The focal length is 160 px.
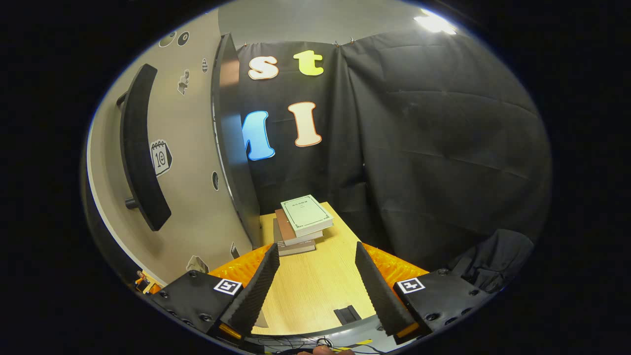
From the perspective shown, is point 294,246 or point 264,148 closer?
point 294,246

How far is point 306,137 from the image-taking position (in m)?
0.828

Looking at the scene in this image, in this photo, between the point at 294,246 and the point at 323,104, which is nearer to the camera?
the point at 294,246

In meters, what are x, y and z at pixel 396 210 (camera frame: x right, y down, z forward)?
(0.428, 0.176, 0.757)

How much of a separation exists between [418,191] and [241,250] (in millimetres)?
761

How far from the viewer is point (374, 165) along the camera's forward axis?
2.629 feet

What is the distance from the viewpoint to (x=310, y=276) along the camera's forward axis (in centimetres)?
47.4

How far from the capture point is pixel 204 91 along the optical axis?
207mm

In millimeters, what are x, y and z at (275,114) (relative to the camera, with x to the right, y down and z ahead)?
(-210, -393, 736)

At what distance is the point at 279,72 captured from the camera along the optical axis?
0.668 meters

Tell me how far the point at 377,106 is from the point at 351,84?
24.5 centimetres

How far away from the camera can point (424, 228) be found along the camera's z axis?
2.123ft

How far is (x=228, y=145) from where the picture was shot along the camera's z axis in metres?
0.347

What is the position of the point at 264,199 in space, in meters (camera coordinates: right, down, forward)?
(-0.282, 0.115, 0.823)

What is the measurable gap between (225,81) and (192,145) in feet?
0.849

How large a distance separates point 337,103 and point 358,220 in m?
0.801

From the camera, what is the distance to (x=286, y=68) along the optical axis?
67.6 cm

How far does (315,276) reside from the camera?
1.547 feet

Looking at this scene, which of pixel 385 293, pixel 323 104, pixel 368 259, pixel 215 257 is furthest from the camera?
pixel 323 104

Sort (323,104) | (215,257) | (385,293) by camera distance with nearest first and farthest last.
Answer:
1. (385,293)
2. (215,257)
3. (323,104)

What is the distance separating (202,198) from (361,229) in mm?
917

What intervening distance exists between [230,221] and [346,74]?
3.337 ft
